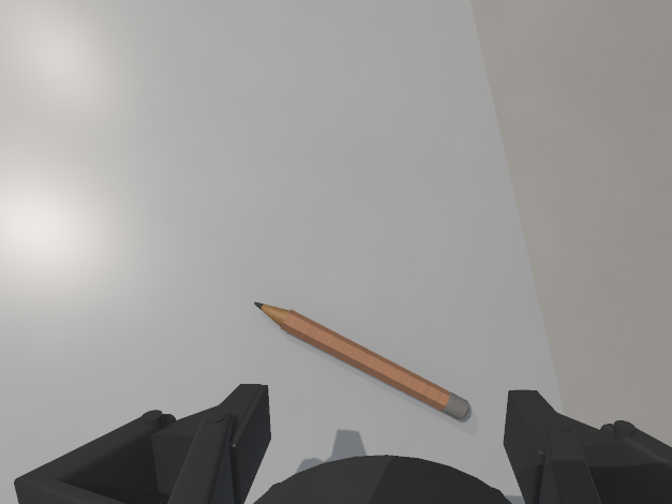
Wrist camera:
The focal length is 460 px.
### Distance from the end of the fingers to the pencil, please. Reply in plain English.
Distance is 6.7 cm.

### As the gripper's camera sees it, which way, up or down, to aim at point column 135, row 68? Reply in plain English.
Move up in the image.

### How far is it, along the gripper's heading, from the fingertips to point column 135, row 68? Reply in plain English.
Looks like 10.9 cm.

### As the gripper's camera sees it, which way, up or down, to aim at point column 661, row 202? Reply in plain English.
Shift up, then it points at point column 661, row 202.

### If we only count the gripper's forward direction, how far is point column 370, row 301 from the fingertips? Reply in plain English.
Still 8.5 cm.

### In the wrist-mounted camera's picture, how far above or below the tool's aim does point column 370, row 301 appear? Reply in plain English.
0.6 cm up in the wrist view.

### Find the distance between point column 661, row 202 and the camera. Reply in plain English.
Roughly 26.4 cm from the viewpoint.

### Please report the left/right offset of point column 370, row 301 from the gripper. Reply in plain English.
It comes to 0.9 cm to the left.

